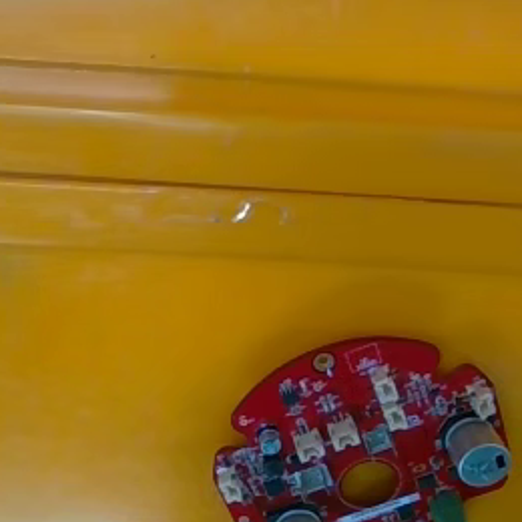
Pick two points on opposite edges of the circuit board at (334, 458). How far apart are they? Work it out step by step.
Physical size ≈ 9.2 cm
Edges: (217, 488), (501, 417)
Size in the image = √((501 - 217)² + (488 - 417)²) = 293 px
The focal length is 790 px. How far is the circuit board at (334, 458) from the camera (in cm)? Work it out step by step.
Depth = focal length × physical size / size in the image = 790 × 9.2 / 293 = 24.8 cm
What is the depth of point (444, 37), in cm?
21.6
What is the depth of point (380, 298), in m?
0.24
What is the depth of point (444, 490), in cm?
25.6
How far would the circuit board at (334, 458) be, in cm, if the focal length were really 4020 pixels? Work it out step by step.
Depth = focal length × physical size / size in the image = 4020 × 9.2 / 293 = 126.2 cm
